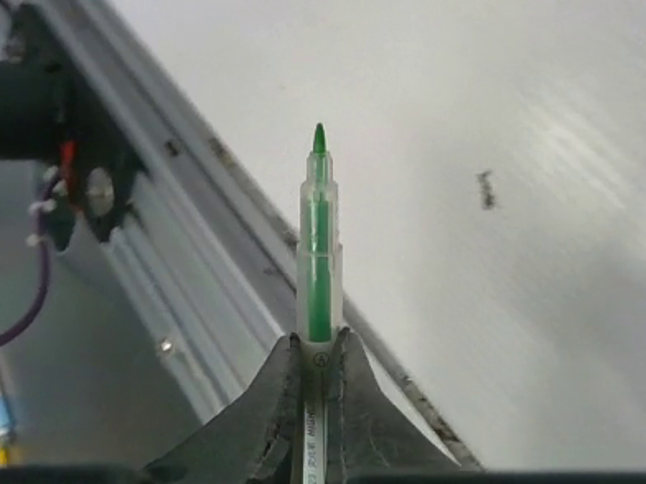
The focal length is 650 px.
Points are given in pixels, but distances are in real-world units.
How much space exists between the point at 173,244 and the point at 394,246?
156mm

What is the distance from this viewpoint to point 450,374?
211mm

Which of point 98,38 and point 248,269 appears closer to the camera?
point 248,269

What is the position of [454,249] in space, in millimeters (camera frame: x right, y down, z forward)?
(41, 2, 204)

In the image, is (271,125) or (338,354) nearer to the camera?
(338,354)

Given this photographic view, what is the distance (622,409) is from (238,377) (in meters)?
0.186

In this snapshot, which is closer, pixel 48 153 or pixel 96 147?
pixel 96 147

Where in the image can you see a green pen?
(317,236)

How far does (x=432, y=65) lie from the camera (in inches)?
8.04

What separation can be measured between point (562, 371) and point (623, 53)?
0.085m

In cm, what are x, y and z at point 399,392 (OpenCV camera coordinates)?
(2.7, 5.4, 22.9)

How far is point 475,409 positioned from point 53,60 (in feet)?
1.137

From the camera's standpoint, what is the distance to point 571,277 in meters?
0.174

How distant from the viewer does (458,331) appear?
20.6 centimetres

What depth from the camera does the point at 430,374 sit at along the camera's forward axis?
0.217 metres

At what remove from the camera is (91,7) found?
1.312 feet

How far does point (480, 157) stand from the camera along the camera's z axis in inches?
7.61

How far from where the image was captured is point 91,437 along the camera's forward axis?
459 mm
